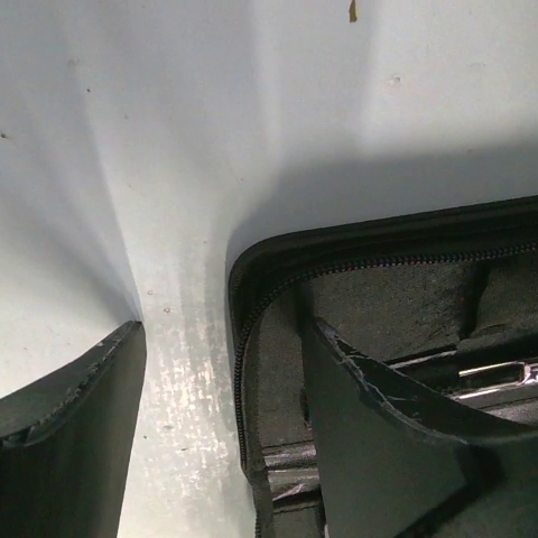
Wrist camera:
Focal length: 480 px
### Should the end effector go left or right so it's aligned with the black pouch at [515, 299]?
right

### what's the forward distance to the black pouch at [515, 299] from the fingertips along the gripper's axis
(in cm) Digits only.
0.9

